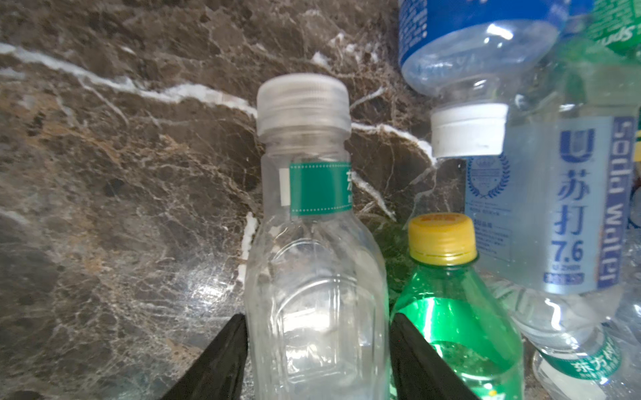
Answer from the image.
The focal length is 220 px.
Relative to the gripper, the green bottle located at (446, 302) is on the right.
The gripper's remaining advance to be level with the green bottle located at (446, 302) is 1.3 centimeters.
